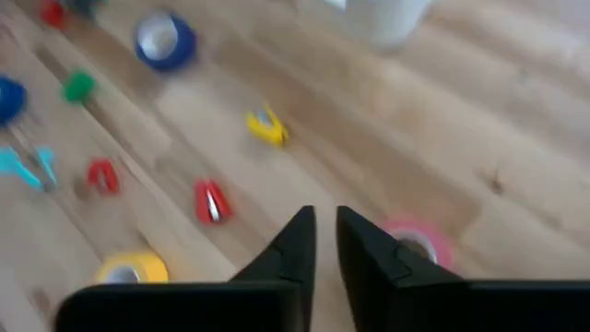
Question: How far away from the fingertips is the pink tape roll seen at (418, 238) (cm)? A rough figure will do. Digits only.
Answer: 14

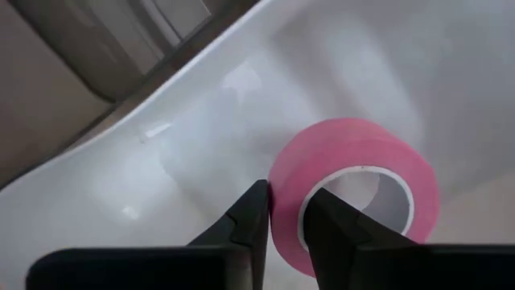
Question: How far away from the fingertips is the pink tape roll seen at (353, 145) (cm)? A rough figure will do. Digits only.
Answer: 4

